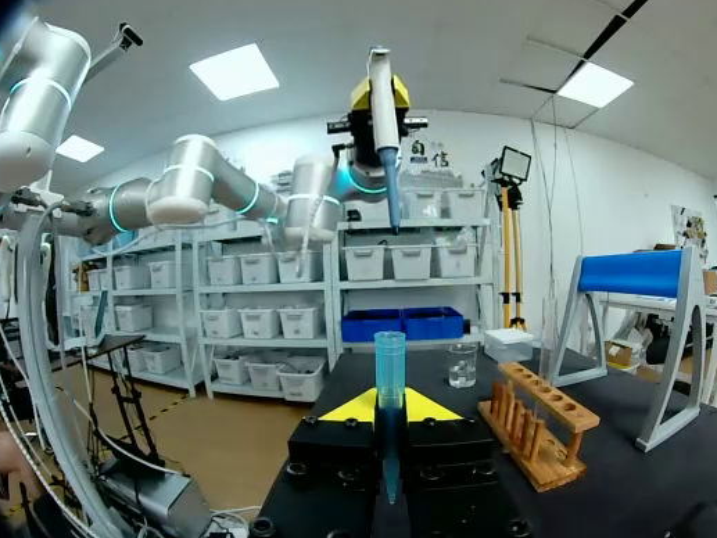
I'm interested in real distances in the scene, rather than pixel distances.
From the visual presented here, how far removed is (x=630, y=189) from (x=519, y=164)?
7.529 feet

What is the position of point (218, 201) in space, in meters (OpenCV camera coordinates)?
(-0.352, -0.169, 0.659)

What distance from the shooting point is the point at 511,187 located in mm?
1895

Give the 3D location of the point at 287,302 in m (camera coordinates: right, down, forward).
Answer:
(-0.629, 0.292, 2.528)

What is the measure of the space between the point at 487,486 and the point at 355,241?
7.921 ft

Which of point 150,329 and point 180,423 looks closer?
point 180,423

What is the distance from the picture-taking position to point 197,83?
1873 mm

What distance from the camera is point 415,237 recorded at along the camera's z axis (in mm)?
2391

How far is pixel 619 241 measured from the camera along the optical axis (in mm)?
2331

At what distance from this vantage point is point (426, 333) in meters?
1.919

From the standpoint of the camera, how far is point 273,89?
2.179 metres

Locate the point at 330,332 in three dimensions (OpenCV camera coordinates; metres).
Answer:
(-0.203, 0.448, 2.060)

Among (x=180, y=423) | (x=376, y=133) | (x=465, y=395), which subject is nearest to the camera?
(x=376, y=133)

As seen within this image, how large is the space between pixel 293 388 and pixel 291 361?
0.349 metres

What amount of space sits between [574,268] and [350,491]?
1.970 feet

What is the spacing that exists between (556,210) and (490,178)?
4.010 ft

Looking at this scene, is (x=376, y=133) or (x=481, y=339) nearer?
(x=376, y=133)

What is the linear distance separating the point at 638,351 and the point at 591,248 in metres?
1.215

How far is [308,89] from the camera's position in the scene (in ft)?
7.368

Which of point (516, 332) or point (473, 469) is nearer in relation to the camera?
point (473, 469)

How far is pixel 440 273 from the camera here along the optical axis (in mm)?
1972

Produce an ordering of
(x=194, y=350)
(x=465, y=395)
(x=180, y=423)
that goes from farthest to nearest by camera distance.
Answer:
(x=194, y=350) → (x=180, y=423) → (x=465, y=395)

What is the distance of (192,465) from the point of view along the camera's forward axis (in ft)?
3.852
